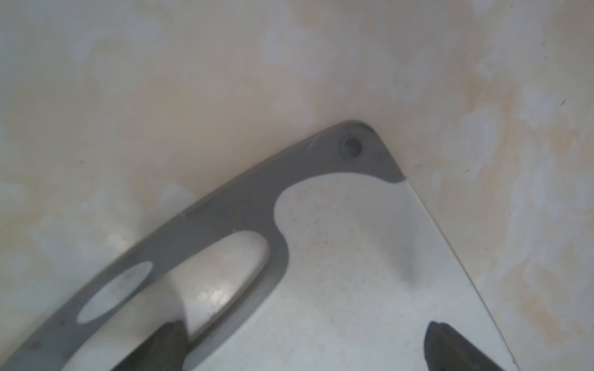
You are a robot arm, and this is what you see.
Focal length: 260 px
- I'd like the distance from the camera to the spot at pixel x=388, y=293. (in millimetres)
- 108 millimetres
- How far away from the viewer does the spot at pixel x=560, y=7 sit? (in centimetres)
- 9.7 centimetres
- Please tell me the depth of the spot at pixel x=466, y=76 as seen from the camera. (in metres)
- 0.095 metres
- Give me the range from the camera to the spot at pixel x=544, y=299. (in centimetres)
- 13.4 centimetres
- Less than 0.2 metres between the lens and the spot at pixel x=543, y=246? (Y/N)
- Y
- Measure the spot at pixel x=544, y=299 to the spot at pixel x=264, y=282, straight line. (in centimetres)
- 14.7 centimetres
